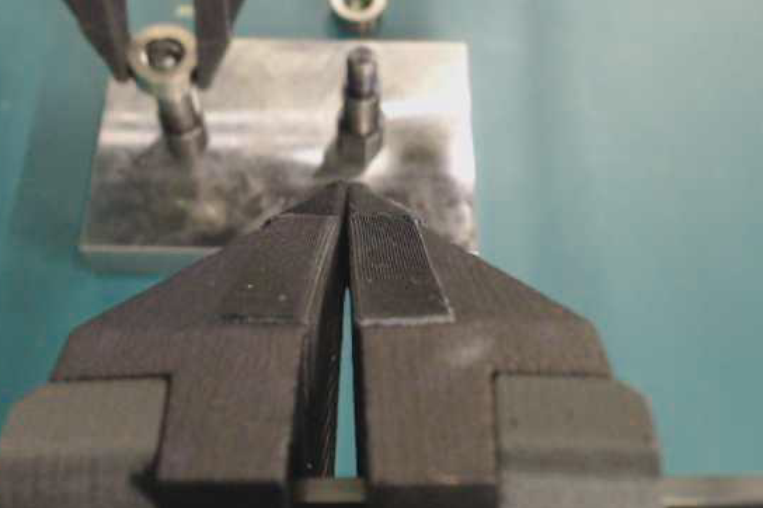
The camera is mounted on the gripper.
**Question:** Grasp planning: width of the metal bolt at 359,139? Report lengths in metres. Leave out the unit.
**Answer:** 0.013

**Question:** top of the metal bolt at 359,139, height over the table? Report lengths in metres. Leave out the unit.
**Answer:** 0.074

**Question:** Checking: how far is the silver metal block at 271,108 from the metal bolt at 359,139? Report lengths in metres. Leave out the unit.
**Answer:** 0.043

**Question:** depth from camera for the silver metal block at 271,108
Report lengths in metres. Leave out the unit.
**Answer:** 0.354

